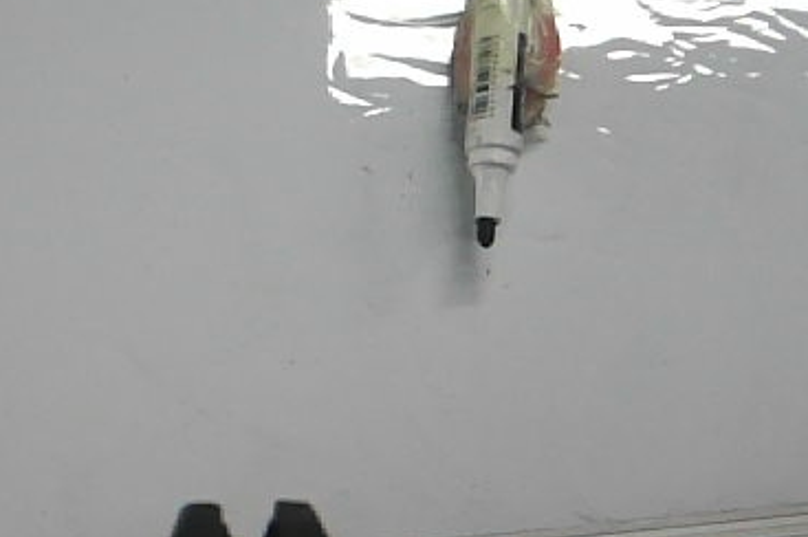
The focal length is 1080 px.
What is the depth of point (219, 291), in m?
0.30
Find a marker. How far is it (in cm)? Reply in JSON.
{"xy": [500, 20], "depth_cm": 29.3}
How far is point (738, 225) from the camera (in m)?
0.30
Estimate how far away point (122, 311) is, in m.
0.30
